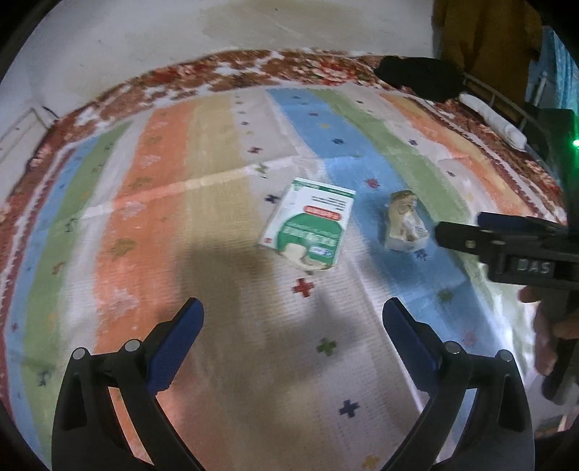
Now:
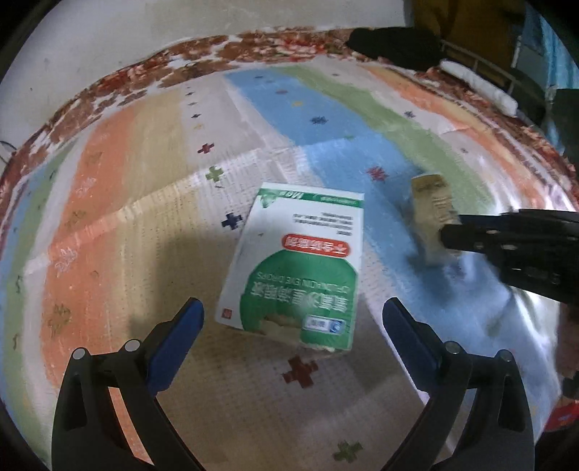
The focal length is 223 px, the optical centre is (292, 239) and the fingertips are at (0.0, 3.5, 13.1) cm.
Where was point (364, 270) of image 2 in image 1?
[348, 233]
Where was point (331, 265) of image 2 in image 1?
[329, 223]
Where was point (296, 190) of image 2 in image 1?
[315, 184]
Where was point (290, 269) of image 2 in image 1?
[306, 222]
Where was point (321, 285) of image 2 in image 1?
[322, 232]
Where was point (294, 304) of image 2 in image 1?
[307, 239]
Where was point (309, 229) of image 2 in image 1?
[320, 205]
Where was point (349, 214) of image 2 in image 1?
[345, 200]
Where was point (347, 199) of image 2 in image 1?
[345, 192]
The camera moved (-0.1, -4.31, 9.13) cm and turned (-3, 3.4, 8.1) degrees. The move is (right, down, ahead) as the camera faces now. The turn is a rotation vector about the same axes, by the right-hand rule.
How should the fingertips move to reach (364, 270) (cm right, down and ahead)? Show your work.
Same point in image 1: (348, 233)
Lens distortion: small
Corrected for the turn = (348, 233) rotated by (3, -3.4, -8.1) degrees = (332, 215)
Parallax in y = 215 - 270 = -55 px
Pixels from centre = 215 - 239 = -24 px
Depth = (focal length * move down - pixels from centre * move ahead) / parallax = (223 * (-4.31) - (-24) * 9.13) / (-55) = (-961.13 - (-219.12)) / (-55) = -742.01 / (-55) = 13.5 cm
Right of the camera ≈ 4.6 cm
Down from the camera ≈ 1.9 cm
Offset = (right, down, depth) - fingertips = (4.6, 1.9, 13.5) - (0.0, 3.5, 13.1) = (4.6, -1.6, 0.4) cm
Would closing now pinch that exact spot? maybe
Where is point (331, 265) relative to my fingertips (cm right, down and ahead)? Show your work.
Same point in image 1: (329, 223)
Lens distortion: small
Corrected for the turn = (329, 223) rotated by (3, -3.4, -8.1) degrees = (312, 207)
Parallax in y = 207 - 265 = -58 px
Pixels from centre = 207 - 239 = -32 px
Depth = (focal length * move down - pixels from centre * move ahead) / parallax = (223 * (-4.31) - (-32) * 9.13) / (-58) = (-961.13 - (-292.16)) / (-58) = -668.97 / (-58) = 11.5 cm
Right of the camera = (x - centre x) * depth / focal length = (331 - 292) * 11.5 / 223 = 2.0 cm
Down from the camera = (y - centre y) * depth / focal length = (265 - 239) * 11.5 / 223 = 1.3 cm
Offset = (right, down, depth) - fingertips = (2.0, 1.3, 11.5) - (0.0, 3.5, 13.1) = (2.0, -2.2, -1.6) cm
Would closing now pinch that exact spot? no
